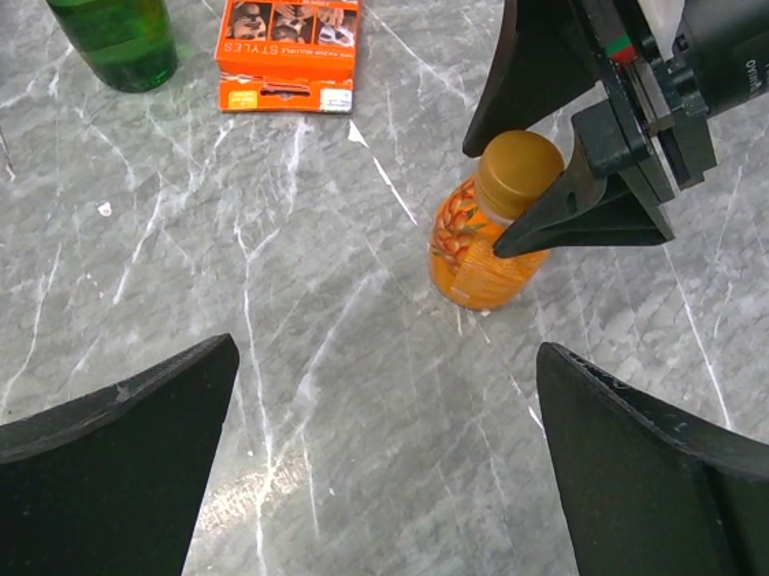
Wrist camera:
lateral correction for the orange-brown cap located at 522,162: 5.8 cm to the right
lateral correction for the orange packet located at 290,18: 8.5 cm to the left
fingertips to the orange-brown cap located at 522,162 along approach axis: 12.3 cm
